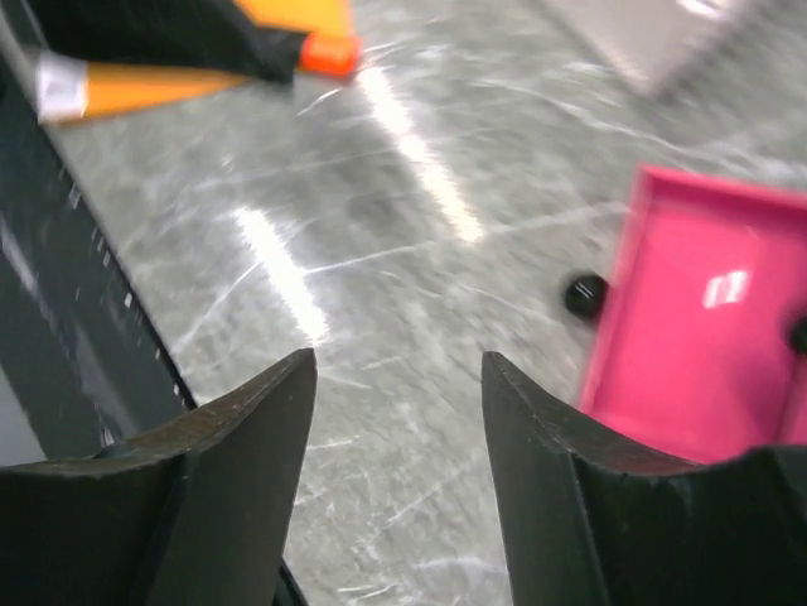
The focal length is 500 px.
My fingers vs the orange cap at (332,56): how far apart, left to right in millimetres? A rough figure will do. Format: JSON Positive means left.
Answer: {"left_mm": 56}
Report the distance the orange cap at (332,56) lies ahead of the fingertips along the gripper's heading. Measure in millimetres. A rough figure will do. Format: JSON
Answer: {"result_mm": 287}
